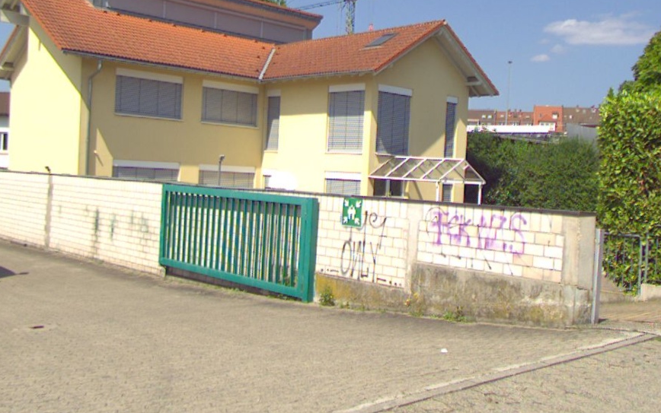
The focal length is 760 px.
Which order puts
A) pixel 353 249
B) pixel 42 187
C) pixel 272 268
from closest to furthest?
pixel 353 249 < pixel 272 268 < pixel 42 187

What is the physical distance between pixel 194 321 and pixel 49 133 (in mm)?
20998

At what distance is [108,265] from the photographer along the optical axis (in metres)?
15.7

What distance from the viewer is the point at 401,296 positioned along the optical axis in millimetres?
9936

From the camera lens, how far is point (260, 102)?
31618 mm

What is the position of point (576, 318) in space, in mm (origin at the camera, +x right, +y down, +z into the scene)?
(2598, 1140, 8237)

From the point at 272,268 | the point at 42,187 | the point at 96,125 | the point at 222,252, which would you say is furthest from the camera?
the point at 96,125

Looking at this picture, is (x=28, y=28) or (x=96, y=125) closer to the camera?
(x=96, y=125)

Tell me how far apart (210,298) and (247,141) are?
66.3 feet

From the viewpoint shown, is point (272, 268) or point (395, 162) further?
point (395, 162)

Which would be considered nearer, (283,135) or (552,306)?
(552,306)

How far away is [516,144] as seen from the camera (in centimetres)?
3471

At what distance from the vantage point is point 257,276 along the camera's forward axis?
11967mm

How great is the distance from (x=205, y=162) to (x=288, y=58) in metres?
5.76

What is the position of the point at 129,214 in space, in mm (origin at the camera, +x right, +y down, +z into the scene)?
(-4136, 171, 15287)

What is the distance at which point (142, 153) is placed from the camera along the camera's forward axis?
2777cm

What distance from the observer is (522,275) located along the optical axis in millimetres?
8714

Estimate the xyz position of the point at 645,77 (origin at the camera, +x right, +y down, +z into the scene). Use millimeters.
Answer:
(5670, -2254, 14071)

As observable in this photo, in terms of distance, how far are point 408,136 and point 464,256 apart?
2002 cm

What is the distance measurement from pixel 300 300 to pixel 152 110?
730 inches

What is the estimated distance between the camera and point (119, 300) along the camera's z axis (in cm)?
1103

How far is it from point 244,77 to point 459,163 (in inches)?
369

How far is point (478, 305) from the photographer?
9.11 meters
